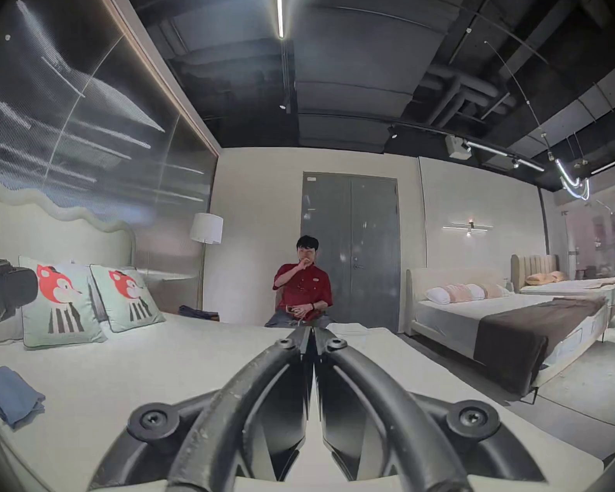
**Determine whether the spot at pixel 476,181 is located at a distance greater than 200 centimeters from the camera. Return a boolean.**
true

**Depth of the spot at pixel 468,198 from the viewer?**
about 306 centimeters

**Checking: how far is the spot at pixel 291,273 from my camera right now?**
about 191 centimeters

**What depth would a depth sensor at the camera report for the spot at pixel 400,192?**
about 311 centimeters

